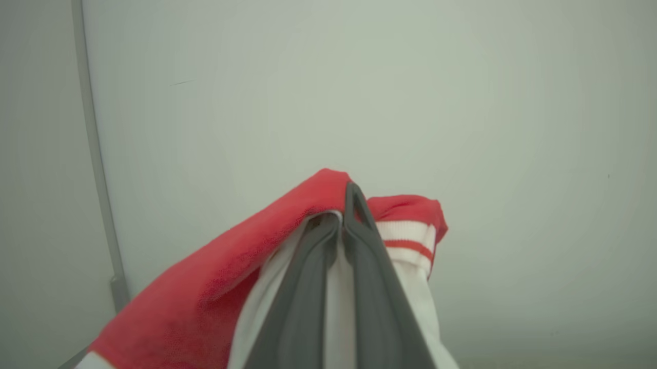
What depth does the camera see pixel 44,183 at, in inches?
roughly 26.1 inches
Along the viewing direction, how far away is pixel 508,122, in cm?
roughly 51.9 centimetres
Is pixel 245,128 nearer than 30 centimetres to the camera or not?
no
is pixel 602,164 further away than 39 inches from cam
no
